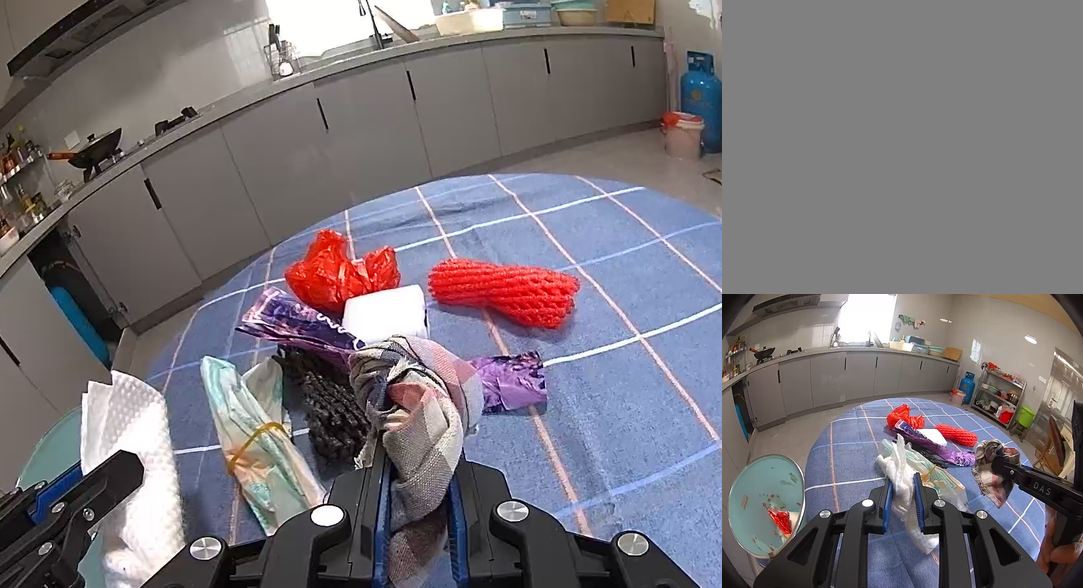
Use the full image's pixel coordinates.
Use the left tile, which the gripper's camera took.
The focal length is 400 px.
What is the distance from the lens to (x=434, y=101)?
1733 millimetres

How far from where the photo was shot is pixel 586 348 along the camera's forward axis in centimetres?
21.8

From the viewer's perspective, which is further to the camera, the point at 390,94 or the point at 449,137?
the point at 449,137

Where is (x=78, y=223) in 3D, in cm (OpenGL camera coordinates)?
(-128.9, 35.3, -145.8)

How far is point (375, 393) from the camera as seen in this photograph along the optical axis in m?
0.11

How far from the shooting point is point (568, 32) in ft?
5.44

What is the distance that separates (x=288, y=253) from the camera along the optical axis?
43.1 centimetres

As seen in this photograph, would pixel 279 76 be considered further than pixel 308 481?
Yes

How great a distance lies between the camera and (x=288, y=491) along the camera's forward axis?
16.1cm

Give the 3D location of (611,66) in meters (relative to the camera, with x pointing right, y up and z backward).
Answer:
(1.478, 1.493, -1.825)

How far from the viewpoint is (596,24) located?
1.76 m

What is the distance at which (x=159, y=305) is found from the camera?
1783 mm

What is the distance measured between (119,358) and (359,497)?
6.174 ft

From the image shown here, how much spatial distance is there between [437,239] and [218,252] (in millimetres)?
1604

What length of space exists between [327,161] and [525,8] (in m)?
1.54

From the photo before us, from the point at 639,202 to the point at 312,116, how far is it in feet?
5.07

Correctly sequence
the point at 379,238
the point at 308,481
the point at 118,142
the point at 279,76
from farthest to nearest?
the point at 279,76
the point at 118,142
the point at 379,238
the point at 308,481
